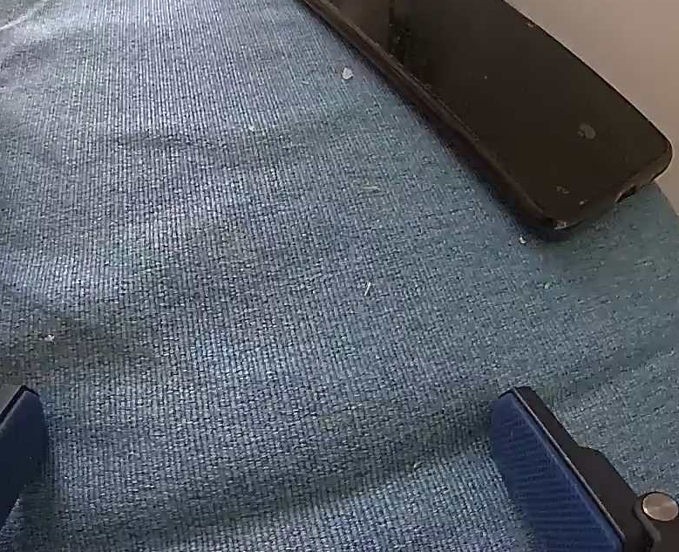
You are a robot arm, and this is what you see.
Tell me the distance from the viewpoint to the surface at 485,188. 0.158 m
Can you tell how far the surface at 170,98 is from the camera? 0.167 m
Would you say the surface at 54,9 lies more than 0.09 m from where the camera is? yep
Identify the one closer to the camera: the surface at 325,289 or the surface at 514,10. the surface at 325,289
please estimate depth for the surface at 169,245 0.136 m
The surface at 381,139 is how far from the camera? 0.166 m
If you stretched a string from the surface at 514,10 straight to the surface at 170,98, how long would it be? 0.148 m
